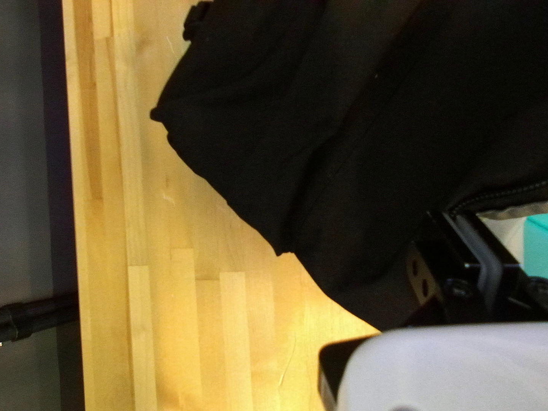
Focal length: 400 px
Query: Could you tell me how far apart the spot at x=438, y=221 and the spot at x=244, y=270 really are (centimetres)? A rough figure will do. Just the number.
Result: 26
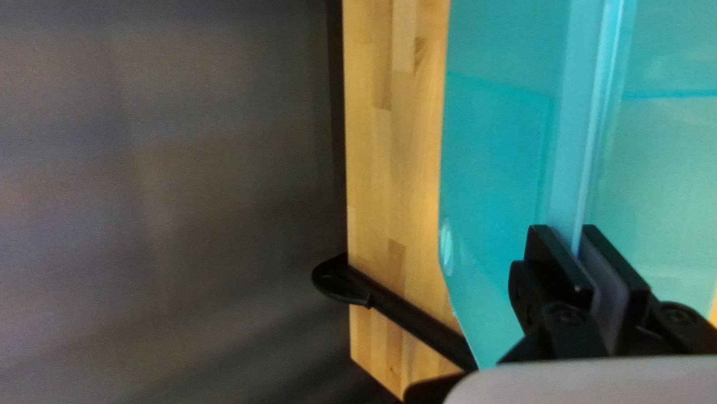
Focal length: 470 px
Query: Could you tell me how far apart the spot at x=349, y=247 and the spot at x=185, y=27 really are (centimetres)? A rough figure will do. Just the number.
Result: 31
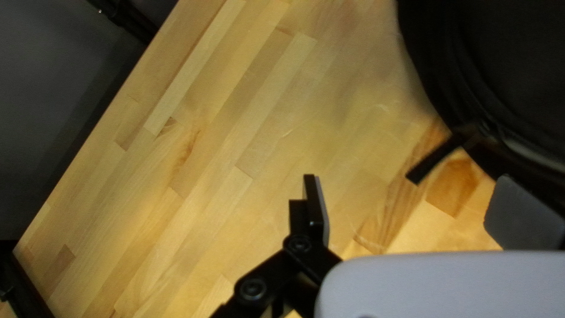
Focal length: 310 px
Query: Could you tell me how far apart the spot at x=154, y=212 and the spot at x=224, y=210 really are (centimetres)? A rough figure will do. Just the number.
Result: 9
